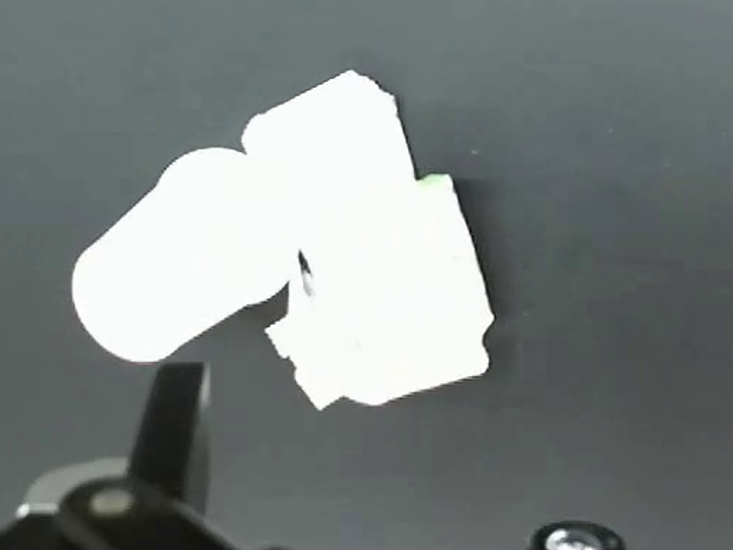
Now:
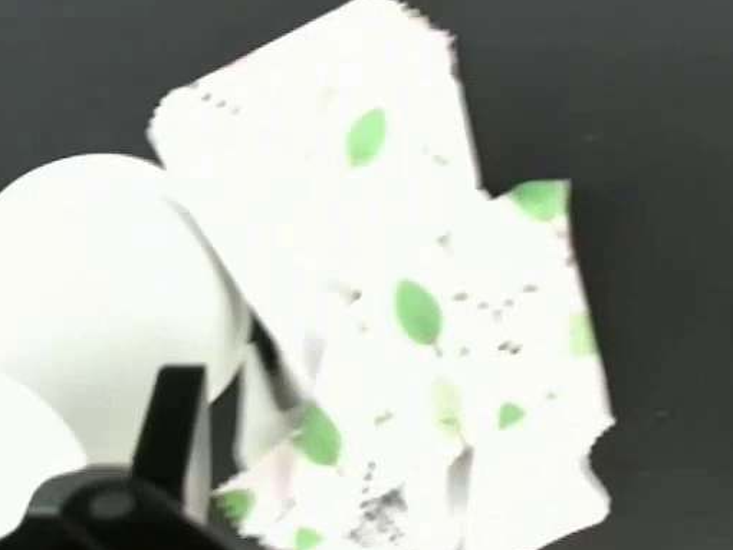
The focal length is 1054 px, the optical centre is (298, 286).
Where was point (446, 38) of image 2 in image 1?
[391, 96]
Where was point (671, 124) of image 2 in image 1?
[515, 148]
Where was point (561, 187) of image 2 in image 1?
[446, 177]
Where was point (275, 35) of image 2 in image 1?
[306, 91]
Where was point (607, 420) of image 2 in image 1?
[488, 316]
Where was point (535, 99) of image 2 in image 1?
[442, 131]
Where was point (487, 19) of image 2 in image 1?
[415, 87]
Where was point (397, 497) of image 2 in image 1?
[357, 346]
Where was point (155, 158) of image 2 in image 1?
[245, 154]
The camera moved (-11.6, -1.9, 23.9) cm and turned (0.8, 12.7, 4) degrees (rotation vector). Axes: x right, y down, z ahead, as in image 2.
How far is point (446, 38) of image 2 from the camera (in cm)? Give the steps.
Match in image 1: (391, 96)
Lens distortion: small
Without the rotation = (391, 96) rotated by (-0.8, -12.7, -4) degrees = (143, 112)
Disparity in x = 143 - 446 = -303 px
Pixels from centre = 143 - 298 = -155 px
Depth = (focal length · move right - pixels from centre · move ahead) / disparity = (1054 · (-11.6) - (-155) · 23.9) / (-303) = (-12226.4 - (-3704.5)) / (-303) = -8521.9 / (-303) = 28.1 cm
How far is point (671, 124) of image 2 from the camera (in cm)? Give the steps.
Match in image 1: (515, 148)
Lens distortion: small
Without the rotation = (515, 148) rotated by (-0.8, -12.7, -4) degrees = (269, 159)
Disparity in x = 269 - 671 = -402 px
Pixels from centre = 269 - 298 = -29 px
Depth = (focal length · move right - pixels from centre · move ahead) / disparity = (1054 · (-11.6) - (-29) · 23.9) / (-402) = (-12226.4 - (-693.1)) / (-402) = -11533.3 / (-402) = 28.7 cm
